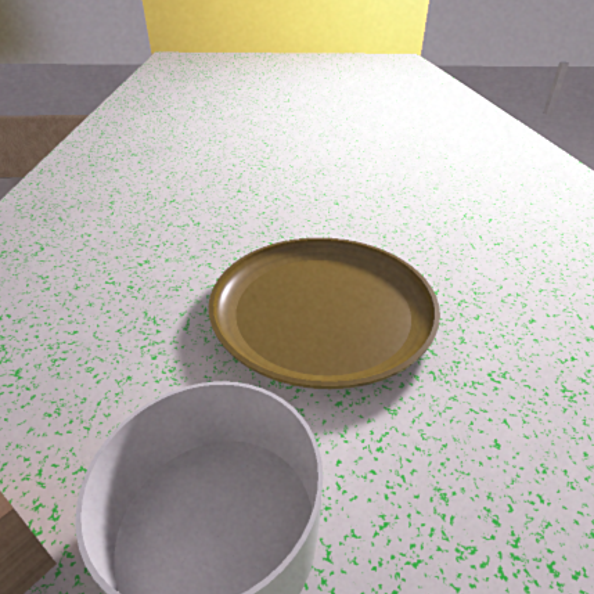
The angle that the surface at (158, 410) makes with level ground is 89°.
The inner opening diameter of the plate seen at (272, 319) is 7 inches.
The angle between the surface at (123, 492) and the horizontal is 88°.
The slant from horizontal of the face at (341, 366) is 0°.
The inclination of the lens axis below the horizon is 39°.
